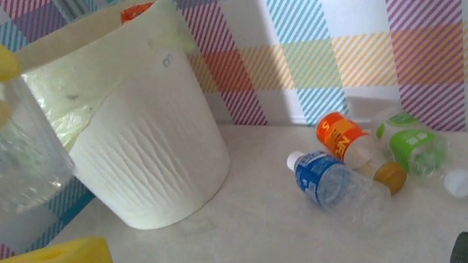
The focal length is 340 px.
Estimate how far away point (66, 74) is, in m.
0.380
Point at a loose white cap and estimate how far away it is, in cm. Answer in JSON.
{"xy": [457, 183], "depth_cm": 39.1}
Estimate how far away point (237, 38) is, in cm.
59.1
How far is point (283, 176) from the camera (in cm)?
55.2
